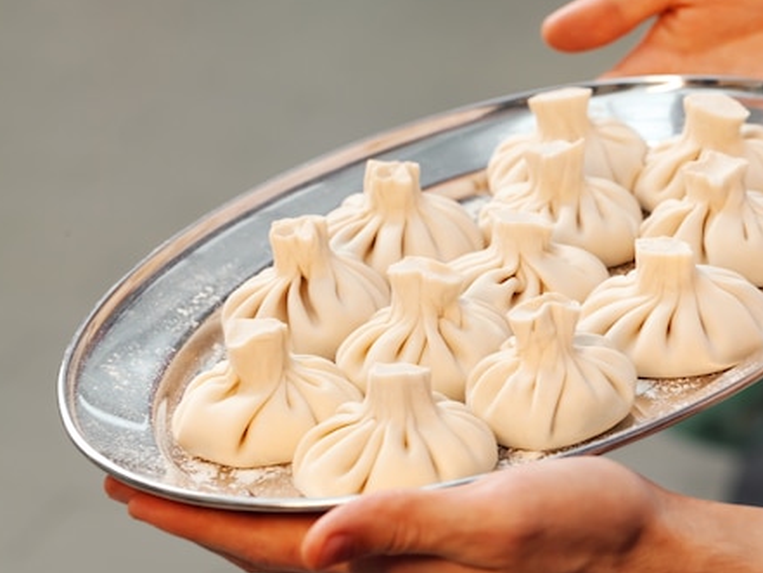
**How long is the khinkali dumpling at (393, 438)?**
About 67mm

